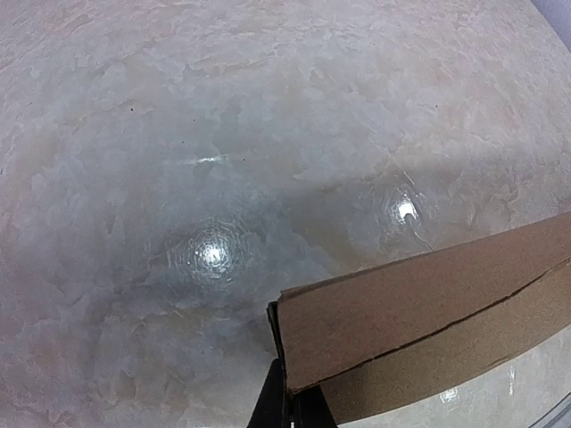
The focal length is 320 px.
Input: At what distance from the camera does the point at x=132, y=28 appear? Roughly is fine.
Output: About 257 mm.
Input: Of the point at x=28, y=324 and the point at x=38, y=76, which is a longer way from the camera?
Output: The point at x=38, y=76.
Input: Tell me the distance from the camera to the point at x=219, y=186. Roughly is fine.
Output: About 216 mm.
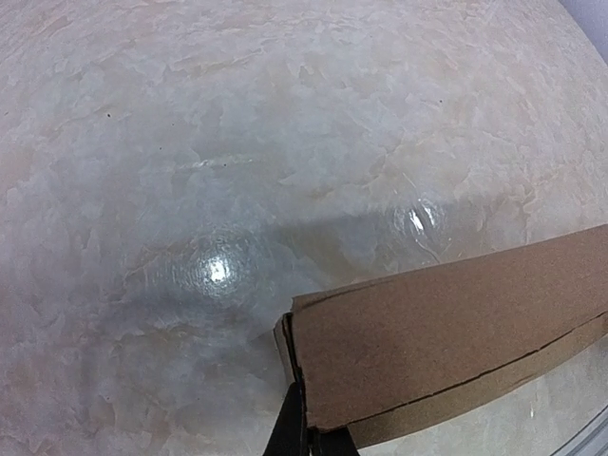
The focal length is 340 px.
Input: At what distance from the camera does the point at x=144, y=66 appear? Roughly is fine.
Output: About 233 mm.
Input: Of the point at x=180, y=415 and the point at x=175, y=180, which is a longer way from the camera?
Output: The point at x=175, y=180.
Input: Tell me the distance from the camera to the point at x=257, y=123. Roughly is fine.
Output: About 227 mm.
